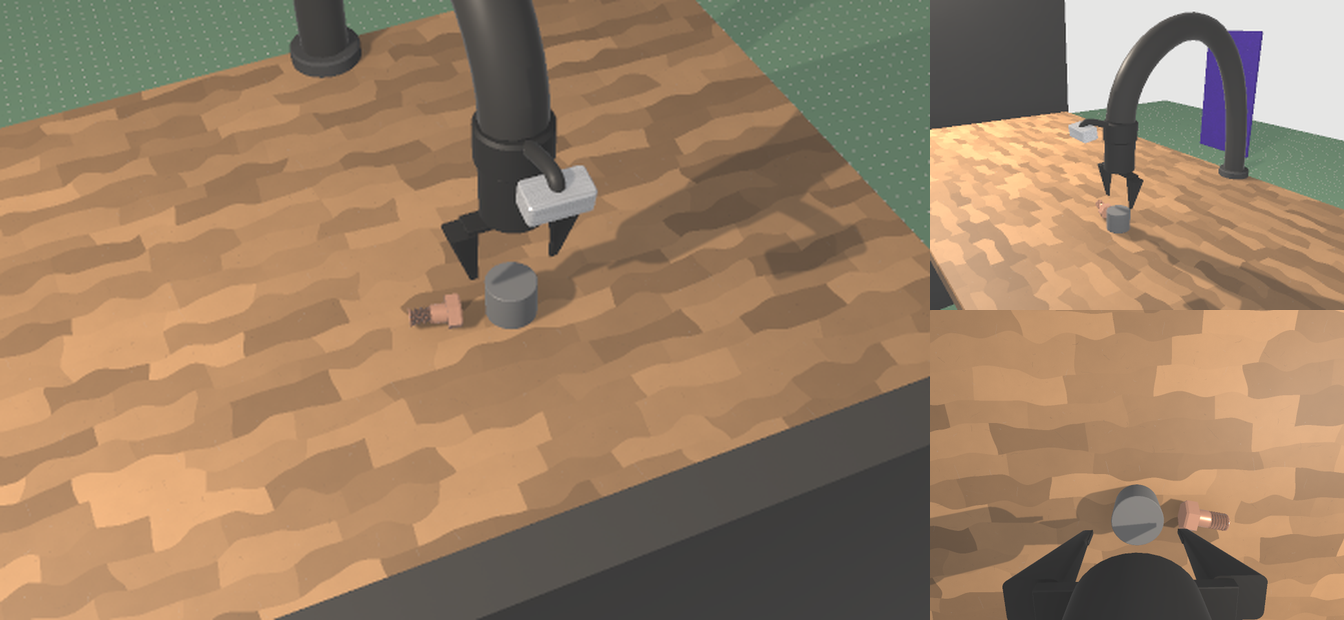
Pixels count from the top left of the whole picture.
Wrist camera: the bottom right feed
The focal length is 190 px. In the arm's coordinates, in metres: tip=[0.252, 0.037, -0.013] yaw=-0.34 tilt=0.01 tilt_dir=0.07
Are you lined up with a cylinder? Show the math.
Cylinder: at (1137, 515)
Where the gripper would land: (1134, 520)
Error right in the image ≈ 0.001 m
Error up in the image ≈ 0.005 m
Image right, in the arm's axes = (cos(yaw), sin(yaw)) = (cos(-0.34), sin(-0.34)) = (0.943, -0.333)
Image up, in the arm's axes = (-sin(yaw), cos(yaw)) = (0.333, 0.943)
Move = error right × image right + error up × image up = 0.001 × (0.943, -0.333) + 0.005 × (0.333, 0.943) = (0.003, 0.004) m
New position = tip + move = (0.252, 0.037) + (0.003, 0.004) = (0.255, 0.041) m
Length of the move = √(0.003² + 0.004²) = 0.005 m
Lined up (within 0.02 m)? 0.005 < 0.02, so yes
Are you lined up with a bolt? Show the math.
Bolt: at (1200, 518)
Where the gripper would land: (1134, 520)
Error right in the image ≈ 0.072 m
Error up in the image ≈ -0.008 m
Image right, in the arm's axes = (cos(yaw), sin(yaw)) = (cos(-0.34), sin(-0.34)) = (0.943, -0.333)
Image up, in the arm's axes = (-sin(yaw), cos(yaw)) = (0.333, 0.943)
Move = error right × image right + error up × image up = 0.072 × (0.943, -0.333) + (-0.008) × (0.333, 0.943) = (0.065, -0.032) m
New position = tip + move = (0.252, 0.037) + (0.065, -0.032) = (0.317, 0.005) m
Length of the move = √(0.065² + (-0.032)²) = 0.072 m
Lined up (within 0.02 m)? 0.072 ≥ 0.02, so no
